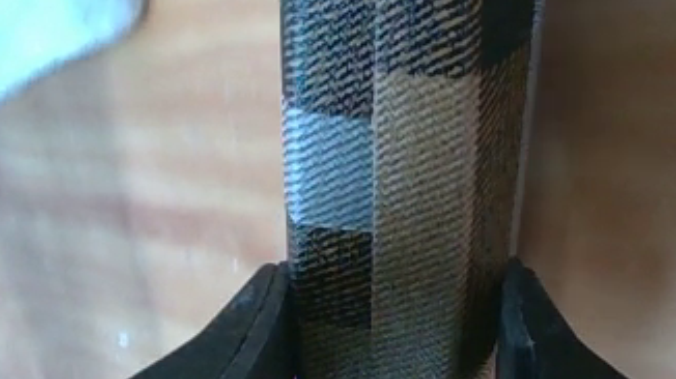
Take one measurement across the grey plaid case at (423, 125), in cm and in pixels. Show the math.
Actual size ~ 3.2 cm
Edges: (285, 125), (523, 125)
Apparent size = 523 - 285 = 238 px
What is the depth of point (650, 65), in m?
0.145
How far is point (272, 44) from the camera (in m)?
0.223
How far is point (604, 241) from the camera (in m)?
0.163
